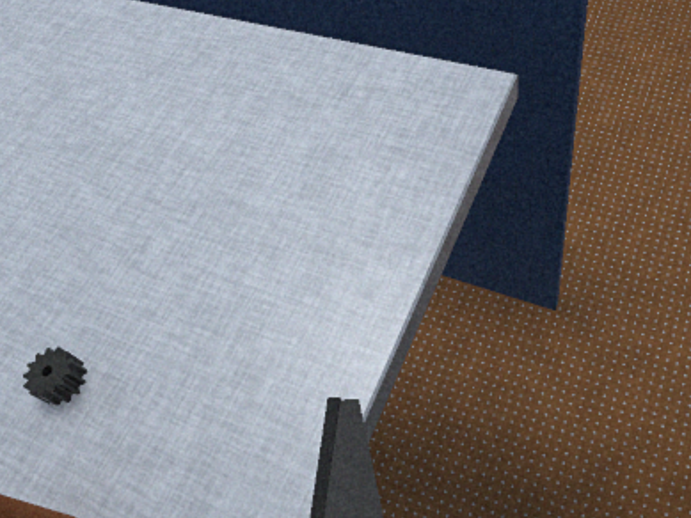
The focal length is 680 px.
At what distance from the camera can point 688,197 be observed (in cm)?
130.0

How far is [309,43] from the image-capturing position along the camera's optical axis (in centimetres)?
57.7

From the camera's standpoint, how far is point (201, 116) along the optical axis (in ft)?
1.843

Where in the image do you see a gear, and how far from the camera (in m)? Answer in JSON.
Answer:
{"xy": [54, 376], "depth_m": 0.448}

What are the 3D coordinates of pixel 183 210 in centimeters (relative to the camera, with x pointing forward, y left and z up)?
(51.7, 12.1, 3.8)

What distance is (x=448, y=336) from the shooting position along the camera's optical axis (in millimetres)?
1277

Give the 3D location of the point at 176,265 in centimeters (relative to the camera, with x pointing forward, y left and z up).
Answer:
(49.4, 11.9, -0.3)

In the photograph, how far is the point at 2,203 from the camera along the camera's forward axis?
561 mm

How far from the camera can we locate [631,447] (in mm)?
1114

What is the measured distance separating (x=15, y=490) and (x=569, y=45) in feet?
2.033

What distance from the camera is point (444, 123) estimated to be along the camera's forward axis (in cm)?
50.3

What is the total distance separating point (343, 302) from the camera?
450 millimetres
